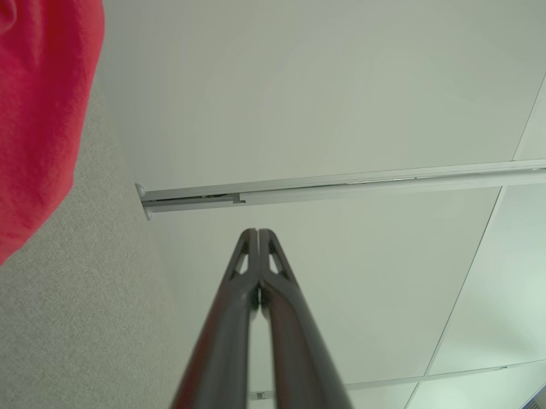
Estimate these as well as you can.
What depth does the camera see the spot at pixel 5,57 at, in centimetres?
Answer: The spot at pixel 5,57 sits about 11.7 cm away.
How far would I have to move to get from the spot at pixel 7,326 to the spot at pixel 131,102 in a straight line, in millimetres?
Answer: My estimate is 569 mm.
